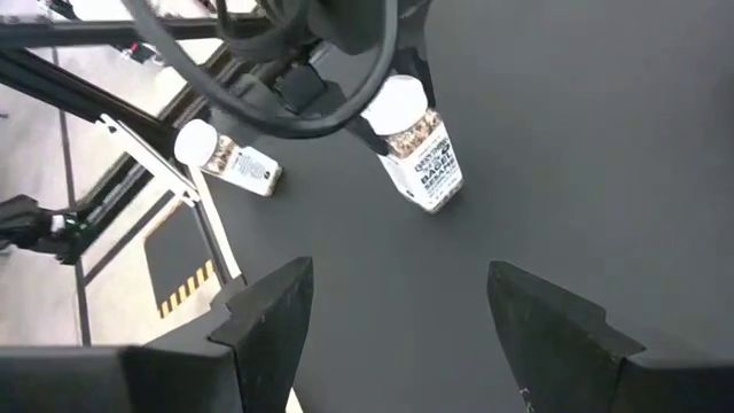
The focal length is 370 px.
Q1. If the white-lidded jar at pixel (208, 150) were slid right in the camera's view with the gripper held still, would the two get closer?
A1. Yes.

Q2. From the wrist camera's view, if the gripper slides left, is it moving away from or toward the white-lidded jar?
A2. Toward.

